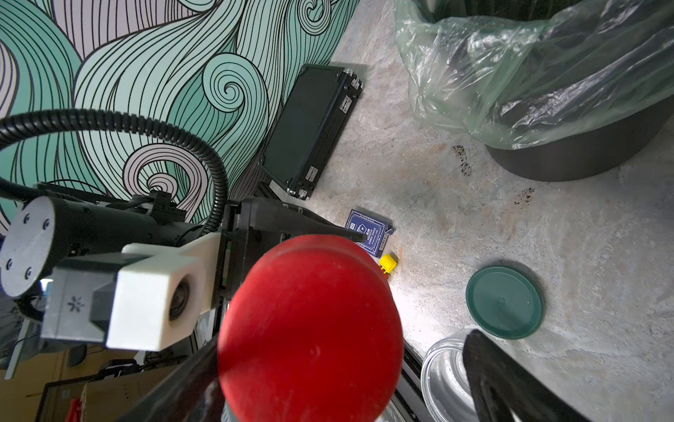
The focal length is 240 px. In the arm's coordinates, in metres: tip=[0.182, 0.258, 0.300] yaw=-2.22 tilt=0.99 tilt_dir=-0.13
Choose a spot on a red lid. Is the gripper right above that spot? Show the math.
Red lid: at (310, 328)
Going straight down, the gripper lands at: (344, 343)
Gap right in the picture ≈ 0.006 m (measured parallel to the ground, though from here the point appears left of the landing spot)
Gap up in the picture ≈ 0.007 m
Picture right, in the arm's axes = (cos(yaw), sin(yaw)) = (cos(-2.22), sin(-2.22)) = (-0.605, -0.797)
Picture up, in the arm's axes = (-sin(yaw), cos(yaw)) = (0.797, -0.605)
Move = gap right × picture right + gap up × picture up = 0.006 × (-0.605, -0.797) + 0.007 × (0.797, -0.605) = (0.002, -0.009) m
New position = tip + move = (0.182, 0.258) + (0.002, -0.009) = (0.184, 0.249) m
Length of the move = √(0.002² + (-0.009)²) = 0.009 m
Lined up (within 0.02 m)? 0.009 < 0.02, so yes
